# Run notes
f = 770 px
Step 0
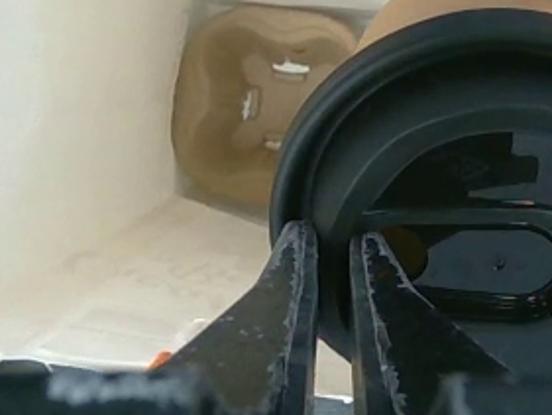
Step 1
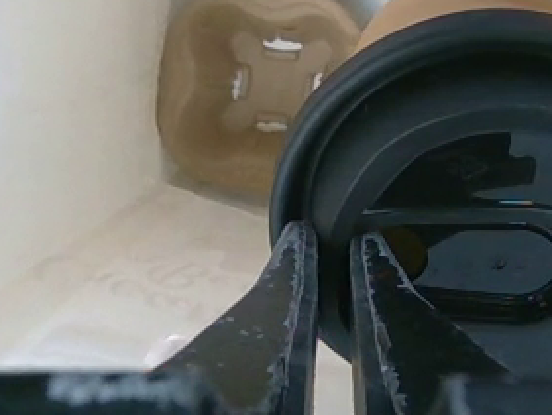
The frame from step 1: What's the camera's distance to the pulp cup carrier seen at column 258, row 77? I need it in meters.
0.433

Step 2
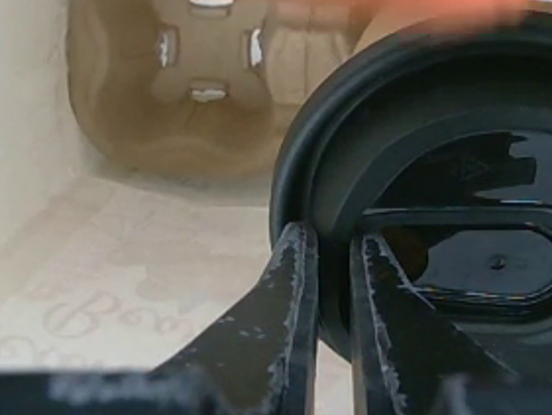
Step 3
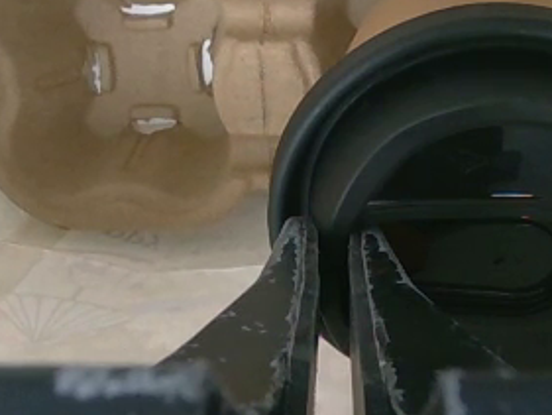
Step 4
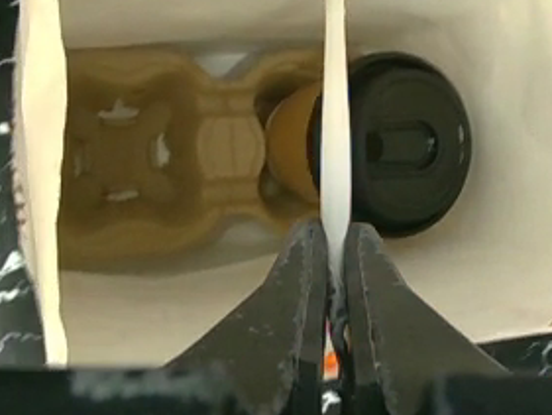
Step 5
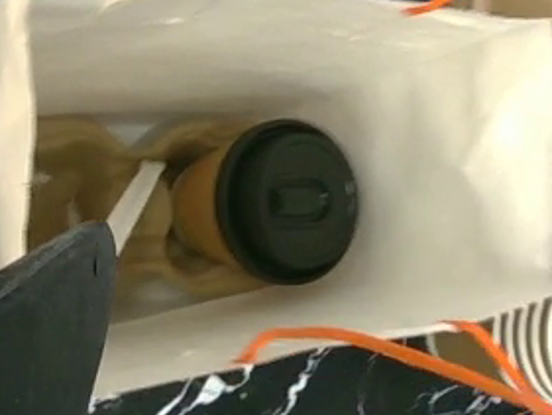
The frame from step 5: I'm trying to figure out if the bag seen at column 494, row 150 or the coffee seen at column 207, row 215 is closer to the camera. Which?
bag

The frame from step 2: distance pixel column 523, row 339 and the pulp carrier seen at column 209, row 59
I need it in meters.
0.261

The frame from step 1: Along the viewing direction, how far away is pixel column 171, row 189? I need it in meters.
0.402

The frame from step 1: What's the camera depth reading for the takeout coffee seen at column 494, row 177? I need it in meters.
0.132

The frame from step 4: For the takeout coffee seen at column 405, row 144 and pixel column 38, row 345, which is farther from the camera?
pixel column 38, row 345

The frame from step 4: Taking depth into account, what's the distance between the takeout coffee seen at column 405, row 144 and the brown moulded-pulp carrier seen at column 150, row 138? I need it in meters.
0.154

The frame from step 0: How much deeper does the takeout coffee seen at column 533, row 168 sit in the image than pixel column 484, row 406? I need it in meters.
0.091

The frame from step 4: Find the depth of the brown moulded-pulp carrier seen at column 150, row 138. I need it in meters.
0.437

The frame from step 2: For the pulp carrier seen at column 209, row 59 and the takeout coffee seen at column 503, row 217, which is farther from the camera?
pulp carrier

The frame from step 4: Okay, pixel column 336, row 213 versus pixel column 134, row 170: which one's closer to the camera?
pixel column 336, row 213

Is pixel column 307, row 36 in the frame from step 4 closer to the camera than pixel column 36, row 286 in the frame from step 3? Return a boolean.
false

